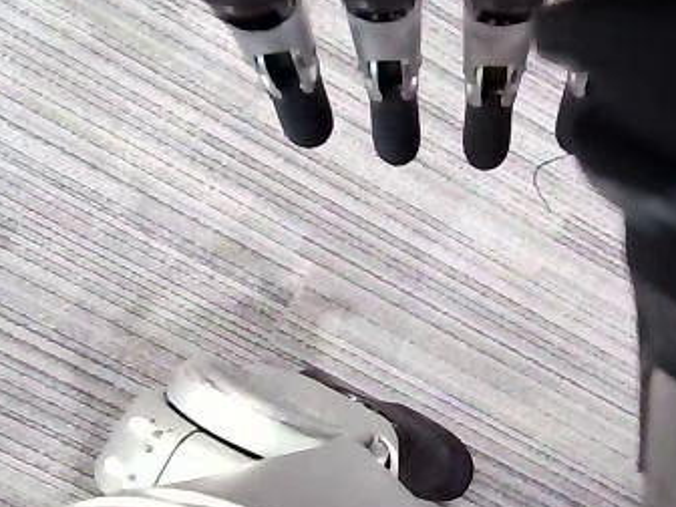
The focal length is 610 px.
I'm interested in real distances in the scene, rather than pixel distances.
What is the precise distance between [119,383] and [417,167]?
326 mm

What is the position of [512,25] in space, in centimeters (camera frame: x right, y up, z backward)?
(4.1, 5.3, -14.1)

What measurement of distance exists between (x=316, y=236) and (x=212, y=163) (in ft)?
0.374

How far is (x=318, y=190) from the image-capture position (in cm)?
58.9

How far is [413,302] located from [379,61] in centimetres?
41.3

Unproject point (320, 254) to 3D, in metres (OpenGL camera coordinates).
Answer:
(-0.014, -0.001, -0.577)

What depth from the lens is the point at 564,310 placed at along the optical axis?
55.8 centimetres

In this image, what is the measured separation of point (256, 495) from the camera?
178 millimetres

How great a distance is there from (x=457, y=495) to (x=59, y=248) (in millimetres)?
409

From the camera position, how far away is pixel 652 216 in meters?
0.062

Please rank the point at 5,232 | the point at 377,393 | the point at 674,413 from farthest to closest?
1. the point at 5,232
2. the point at 377,393
3. the point at 674,413

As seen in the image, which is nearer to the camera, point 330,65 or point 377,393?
point 377,393

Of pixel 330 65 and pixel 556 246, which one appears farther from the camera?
pixel 330 65

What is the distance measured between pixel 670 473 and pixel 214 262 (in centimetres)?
52.5

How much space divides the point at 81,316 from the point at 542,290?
41.1cm

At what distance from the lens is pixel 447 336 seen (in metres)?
0.556

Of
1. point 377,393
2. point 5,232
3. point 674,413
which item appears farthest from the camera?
point 5,232

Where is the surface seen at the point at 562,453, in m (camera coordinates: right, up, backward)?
(0.207, -0.187, -0.530)

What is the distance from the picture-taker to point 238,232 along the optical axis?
584 mm

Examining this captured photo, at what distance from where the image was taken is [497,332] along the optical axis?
0.555 metres

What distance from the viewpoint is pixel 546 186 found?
0.584 meters

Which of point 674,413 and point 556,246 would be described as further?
point 556,246

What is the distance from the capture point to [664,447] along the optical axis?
7.7 cm
